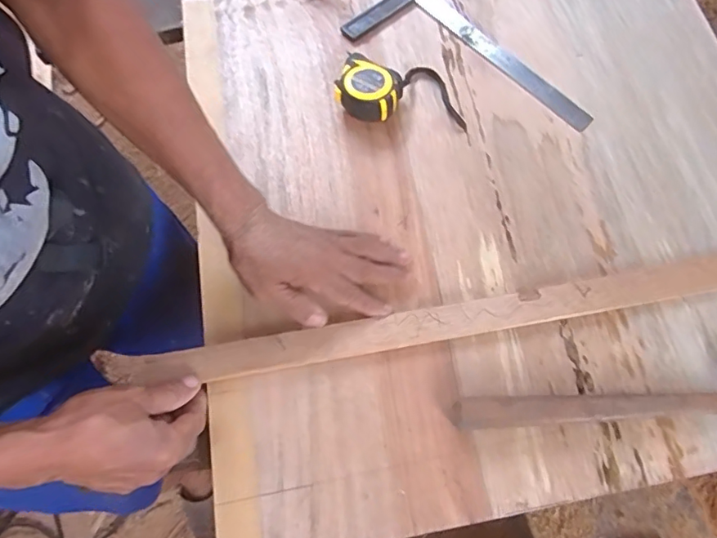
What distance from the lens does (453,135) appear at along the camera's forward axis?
59.1cm

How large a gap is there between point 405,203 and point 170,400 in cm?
30.1

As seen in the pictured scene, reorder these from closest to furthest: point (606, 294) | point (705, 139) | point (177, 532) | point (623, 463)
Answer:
point (623, 463)
point (606, 294)
point (705, 139)
point (177, 532)

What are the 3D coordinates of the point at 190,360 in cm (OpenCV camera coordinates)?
(-15.5, 8.8, 49.5)

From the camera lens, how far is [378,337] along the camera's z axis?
19.17 inches

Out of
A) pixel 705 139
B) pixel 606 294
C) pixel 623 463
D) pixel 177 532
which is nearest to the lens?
pixel 623 463

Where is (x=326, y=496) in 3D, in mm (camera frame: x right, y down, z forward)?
(-27, 204, 444)

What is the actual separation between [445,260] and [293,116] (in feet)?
0.818

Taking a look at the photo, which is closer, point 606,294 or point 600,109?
point 606,294

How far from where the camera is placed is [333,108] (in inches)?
24.13

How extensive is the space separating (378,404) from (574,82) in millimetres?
443

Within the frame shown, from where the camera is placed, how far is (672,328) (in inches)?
18.59

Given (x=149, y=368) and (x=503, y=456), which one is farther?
(x=149, y=368)

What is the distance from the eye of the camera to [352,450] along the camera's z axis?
458 millimetres

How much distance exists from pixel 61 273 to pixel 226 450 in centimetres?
21.1

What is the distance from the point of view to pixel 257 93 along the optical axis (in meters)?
0.634

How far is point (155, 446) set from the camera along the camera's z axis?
41.3 cm

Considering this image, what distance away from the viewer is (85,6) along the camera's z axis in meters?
0.400

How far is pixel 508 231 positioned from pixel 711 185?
9.34 inches

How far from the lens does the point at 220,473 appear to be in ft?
1.517

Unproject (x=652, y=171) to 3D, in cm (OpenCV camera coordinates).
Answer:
(32.7, -10.8, 53.8)

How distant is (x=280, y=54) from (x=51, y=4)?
290 mm

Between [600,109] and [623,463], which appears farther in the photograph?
[600,109]
